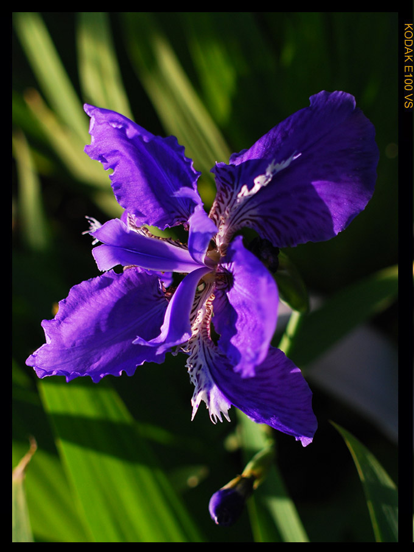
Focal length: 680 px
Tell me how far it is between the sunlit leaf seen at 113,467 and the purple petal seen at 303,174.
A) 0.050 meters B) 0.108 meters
B
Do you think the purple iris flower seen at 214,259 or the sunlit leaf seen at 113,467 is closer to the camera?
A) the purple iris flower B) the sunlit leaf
A
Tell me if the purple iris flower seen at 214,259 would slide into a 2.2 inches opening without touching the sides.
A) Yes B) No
B
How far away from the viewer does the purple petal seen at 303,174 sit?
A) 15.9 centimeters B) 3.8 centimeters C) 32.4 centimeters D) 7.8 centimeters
A
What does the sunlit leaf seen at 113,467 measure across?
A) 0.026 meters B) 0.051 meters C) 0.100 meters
A
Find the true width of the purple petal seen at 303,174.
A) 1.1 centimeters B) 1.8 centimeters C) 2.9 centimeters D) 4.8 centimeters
C
